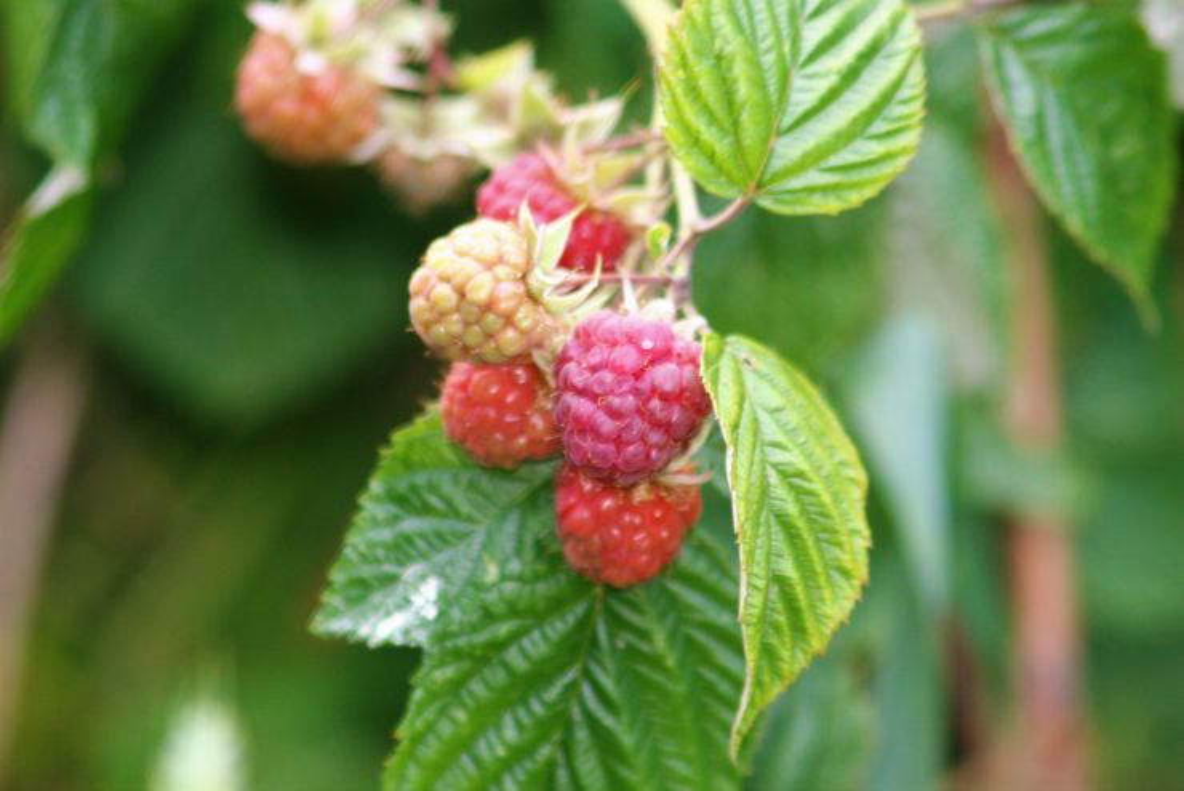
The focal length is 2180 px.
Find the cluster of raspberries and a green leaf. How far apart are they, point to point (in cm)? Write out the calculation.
Cluster of raspberries: at (591, 378), depth ≈ 21.8 cm
Green leaf: at (784, 514), depth ≈ 21.9 cm
Offset in the image plane ≈ 2.4 cm
Depth offset = 21.9 - 21.8 = 0.1 cm
Straight-line distance = √(offset in the image plane² + depth offset²) = √(2.4² + 0.1²) = 2.4 cm
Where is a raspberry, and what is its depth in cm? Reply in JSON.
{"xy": [628, 397], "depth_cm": 21.6}
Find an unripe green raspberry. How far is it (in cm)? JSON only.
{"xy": [477, 295], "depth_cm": 21.6}
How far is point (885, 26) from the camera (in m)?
0.236
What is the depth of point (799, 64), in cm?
23.5
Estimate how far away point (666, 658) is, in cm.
24.7
